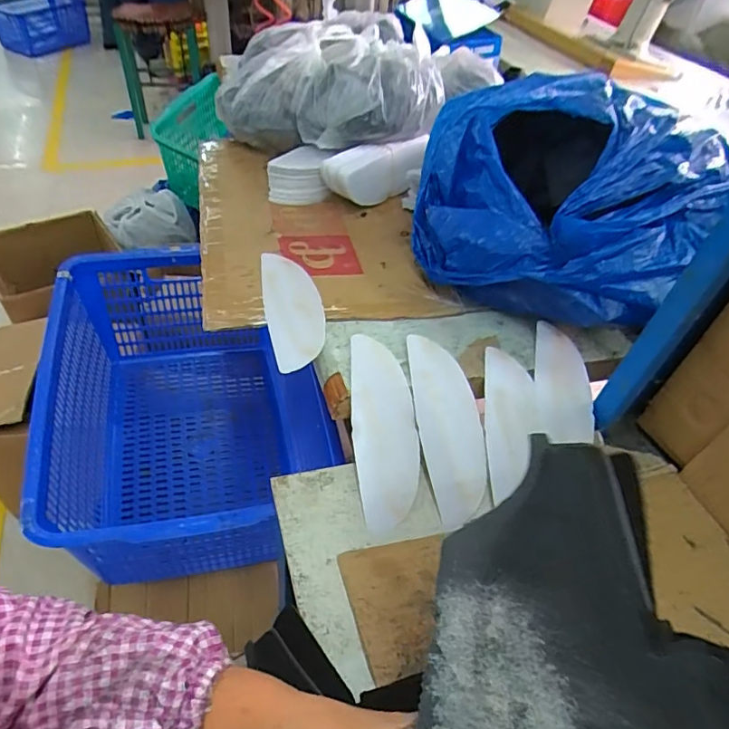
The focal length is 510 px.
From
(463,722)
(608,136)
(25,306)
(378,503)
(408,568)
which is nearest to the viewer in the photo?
(463,722)

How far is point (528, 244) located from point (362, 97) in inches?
14.22

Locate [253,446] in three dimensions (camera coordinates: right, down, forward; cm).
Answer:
(-22.0, 16.2, 95.8)

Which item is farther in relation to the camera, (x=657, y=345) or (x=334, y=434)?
(x=334, y=434)

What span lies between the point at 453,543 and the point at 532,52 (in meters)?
1.265

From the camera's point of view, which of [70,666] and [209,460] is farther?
[209,460]

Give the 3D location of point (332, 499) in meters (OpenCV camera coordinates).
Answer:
(-0.034, 0.142, 0.509)

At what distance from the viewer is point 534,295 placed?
61.3 centimetres

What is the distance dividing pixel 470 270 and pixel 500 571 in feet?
1.385

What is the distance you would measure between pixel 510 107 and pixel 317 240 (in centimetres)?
28.6

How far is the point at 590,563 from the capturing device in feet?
0.820

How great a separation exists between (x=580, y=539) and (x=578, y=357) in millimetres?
410

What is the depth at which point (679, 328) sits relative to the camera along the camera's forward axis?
493 mm

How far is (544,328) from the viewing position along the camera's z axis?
638mm

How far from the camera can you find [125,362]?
41.52 inches

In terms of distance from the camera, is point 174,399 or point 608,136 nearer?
point 608,136

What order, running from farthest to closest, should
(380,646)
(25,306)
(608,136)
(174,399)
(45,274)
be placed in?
(45,274), (25,306), (174,399), (608,136), (380,646)

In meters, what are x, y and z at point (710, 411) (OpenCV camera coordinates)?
(0.343, 0.052, 0.536)

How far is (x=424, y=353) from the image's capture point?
0.564 metres

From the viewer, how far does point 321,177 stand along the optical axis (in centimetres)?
81.4

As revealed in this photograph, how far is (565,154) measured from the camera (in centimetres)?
68.3

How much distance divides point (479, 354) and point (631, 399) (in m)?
0.164

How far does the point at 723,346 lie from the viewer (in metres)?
0.516
